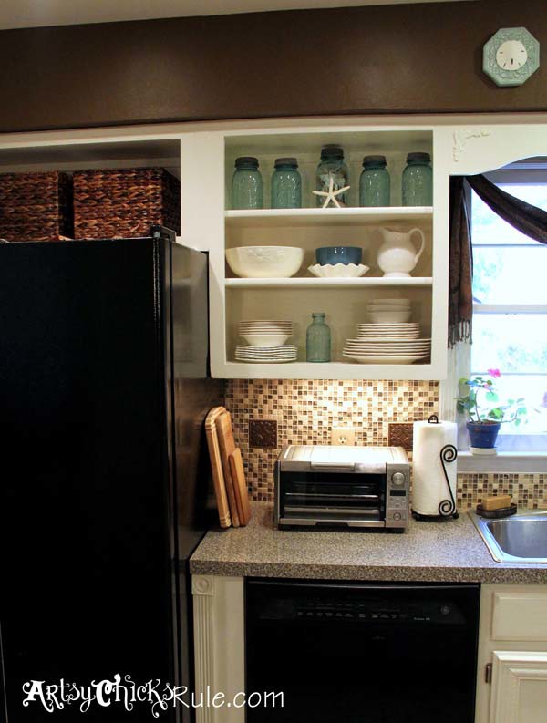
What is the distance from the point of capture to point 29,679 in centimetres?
169

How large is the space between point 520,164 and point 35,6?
1738 millimetres

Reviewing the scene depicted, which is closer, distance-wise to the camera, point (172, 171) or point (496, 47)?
point (496, 47)

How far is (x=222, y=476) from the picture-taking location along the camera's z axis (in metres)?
2.00

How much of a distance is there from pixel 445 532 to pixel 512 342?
2.63ft

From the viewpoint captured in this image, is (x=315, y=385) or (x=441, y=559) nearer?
(x=441, y=559)

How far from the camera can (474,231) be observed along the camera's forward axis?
230 centimetres

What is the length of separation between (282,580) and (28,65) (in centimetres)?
189

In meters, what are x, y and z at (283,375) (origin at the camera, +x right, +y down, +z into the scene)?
(0.03, 0.05, 2.06)

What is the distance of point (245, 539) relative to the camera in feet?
6.43

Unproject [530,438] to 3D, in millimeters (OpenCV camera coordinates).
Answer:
(1001, 302, 2348)

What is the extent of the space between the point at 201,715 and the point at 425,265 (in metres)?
1.65

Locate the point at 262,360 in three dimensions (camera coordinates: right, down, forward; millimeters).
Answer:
(-39, -3, 2074)

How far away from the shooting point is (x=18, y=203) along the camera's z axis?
208 centimetres

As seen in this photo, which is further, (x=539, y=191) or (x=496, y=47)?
(x=539, y=191)

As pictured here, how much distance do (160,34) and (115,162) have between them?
514mm

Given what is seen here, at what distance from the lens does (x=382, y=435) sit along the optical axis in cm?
230

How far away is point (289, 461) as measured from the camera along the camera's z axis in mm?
1995

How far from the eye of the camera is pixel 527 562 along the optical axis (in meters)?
1.76

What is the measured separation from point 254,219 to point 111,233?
1.63 ft

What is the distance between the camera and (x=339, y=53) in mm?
1948
